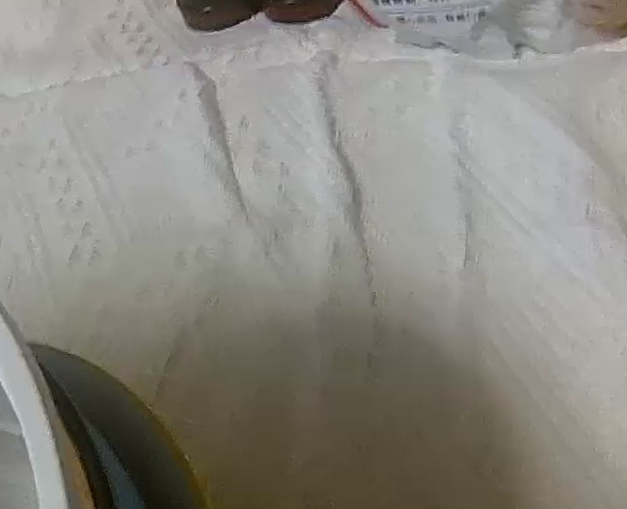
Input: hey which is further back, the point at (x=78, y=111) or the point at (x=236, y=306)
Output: The point at (x=78, y=111).
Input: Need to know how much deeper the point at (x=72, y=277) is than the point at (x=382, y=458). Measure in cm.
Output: 7.1cm.
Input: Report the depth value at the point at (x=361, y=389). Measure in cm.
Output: 20.8cm.
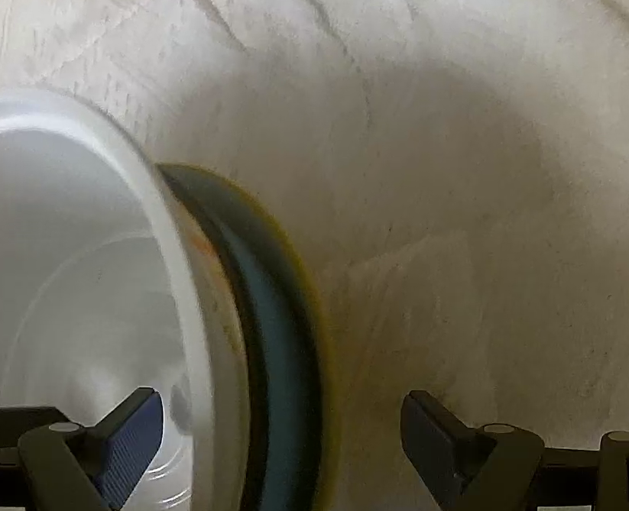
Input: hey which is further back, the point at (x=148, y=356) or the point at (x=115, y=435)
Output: The point at (x=148, y=356).
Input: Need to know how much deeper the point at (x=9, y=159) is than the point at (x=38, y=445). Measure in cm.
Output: 4.0cm.
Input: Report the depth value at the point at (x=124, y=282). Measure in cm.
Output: 15.4cm.
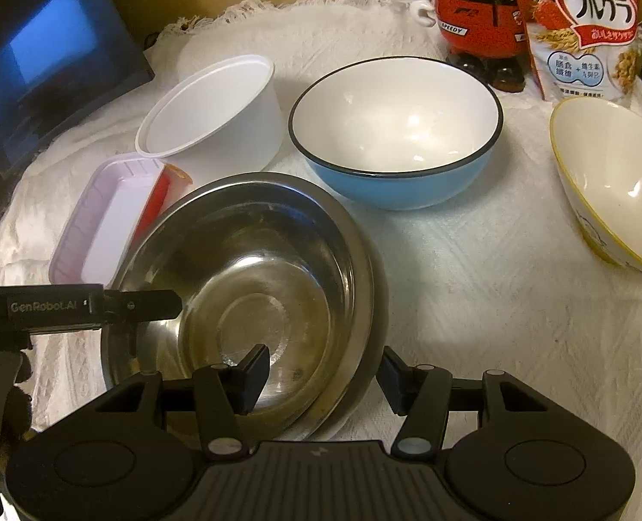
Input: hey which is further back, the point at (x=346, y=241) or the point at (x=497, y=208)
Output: The point at (x=497, y=208).
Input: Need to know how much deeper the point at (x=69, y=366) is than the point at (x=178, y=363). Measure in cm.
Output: 6.9cm.
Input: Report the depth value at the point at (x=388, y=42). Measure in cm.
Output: 30.8cm.
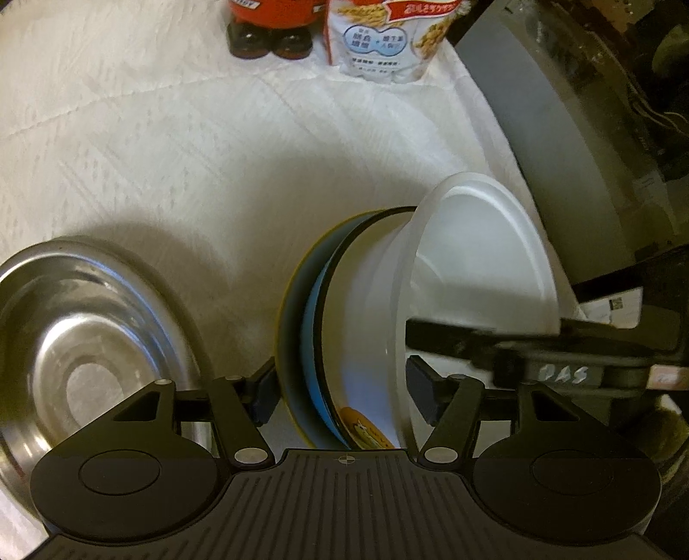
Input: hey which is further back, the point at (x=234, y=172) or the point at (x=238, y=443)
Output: The point at (x=234, y=172).
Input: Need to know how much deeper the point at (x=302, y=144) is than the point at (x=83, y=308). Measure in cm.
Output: 9.7cm.
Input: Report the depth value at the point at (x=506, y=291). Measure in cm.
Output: 17.7cm.
